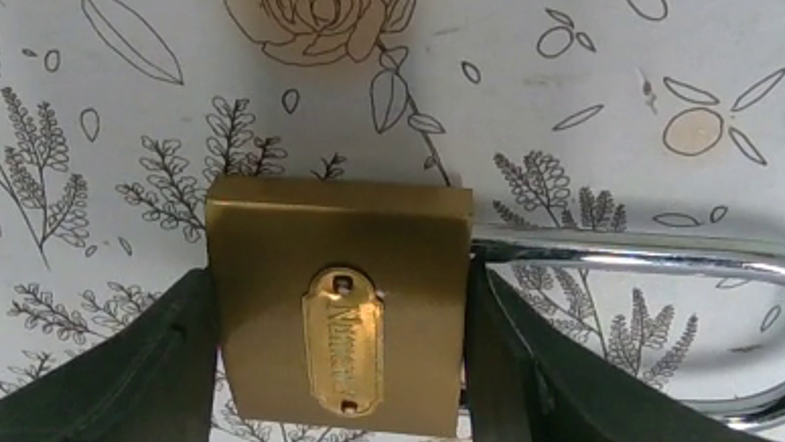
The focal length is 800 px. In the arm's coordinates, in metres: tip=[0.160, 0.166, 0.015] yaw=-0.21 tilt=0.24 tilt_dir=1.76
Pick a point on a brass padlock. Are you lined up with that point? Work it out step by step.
Brass padlock: at (339, 274)
Going straight down, the gripper lands at: (344, 283)
Offset right in the picture ~ 0.000 m
Offset up in the picture ~ 0.009 m
Picture right, in the arm's axes = (cos(yaw), sin(yaw)) = (cos(-0.21), sin(-0.21)) = (0.978, -0.208)
Picture up, in the arm's axes = (-sin(yaw), cos(yaw)) = (0.208, 0.978)
Move = offset right * picture right + offset up * picture up = 0.000 * (0.978, -0.208) + 0.009 * (0.208, 0.978) = (0.002, 0.009) m
Target = tip + move = (0.160, 0.166) + (0.002, 0.009) = (0.162, 0.175) m
Length of the move = sqrt(0.002**2 + 0.009**2) = 0.009 m
Lined up (within 0.02 m)? 0.009 < 0.02, so yes
